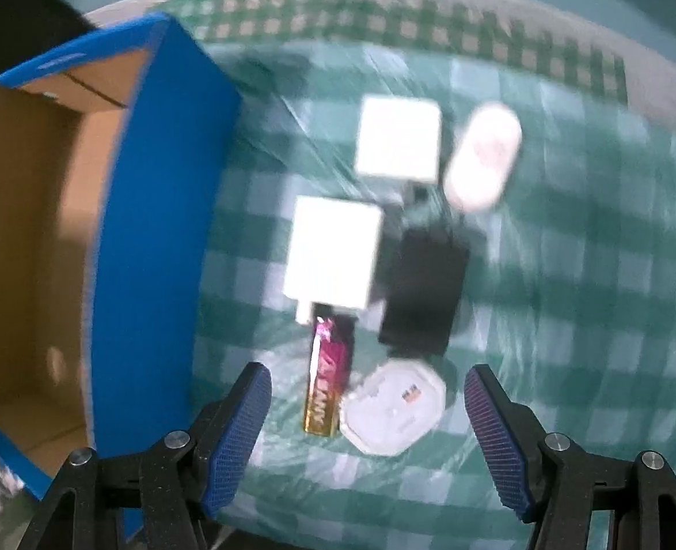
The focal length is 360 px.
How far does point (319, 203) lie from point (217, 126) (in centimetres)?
9.4

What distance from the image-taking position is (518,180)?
0.683 feet

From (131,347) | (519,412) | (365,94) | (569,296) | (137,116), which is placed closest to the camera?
(519,412)

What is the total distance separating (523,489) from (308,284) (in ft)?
0.52

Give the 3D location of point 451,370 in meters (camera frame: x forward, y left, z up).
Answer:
(0.213, -0.072, -0.061)

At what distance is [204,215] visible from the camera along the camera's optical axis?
22.8cm

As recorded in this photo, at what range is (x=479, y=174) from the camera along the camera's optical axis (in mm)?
188

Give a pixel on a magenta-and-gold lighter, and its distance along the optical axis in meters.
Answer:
(328,377), 0.216 meters

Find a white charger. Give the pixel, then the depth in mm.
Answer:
(335, 256), 197 mm

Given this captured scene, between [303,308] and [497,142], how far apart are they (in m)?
0.15

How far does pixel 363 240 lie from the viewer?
0.641ft

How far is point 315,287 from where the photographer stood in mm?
199

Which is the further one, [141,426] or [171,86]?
[141,426]

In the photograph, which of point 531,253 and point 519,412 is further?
point 531,253

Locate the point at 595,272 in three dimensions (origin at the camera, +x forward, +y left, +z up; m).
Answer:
(0.198, -0.176, 0.002)

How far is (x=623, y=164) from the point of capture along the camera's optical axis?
193mm

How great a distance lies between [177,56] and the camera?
0.15 m

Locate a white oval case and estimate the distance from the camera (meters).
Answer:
(483, 161), 0.188 meters

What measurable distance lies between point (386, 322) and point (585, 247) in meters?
0.15

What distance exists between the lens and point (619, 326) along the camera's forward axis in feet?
0.64

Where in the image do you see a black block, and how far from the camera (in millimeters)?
(426, 291), 178 millimeters
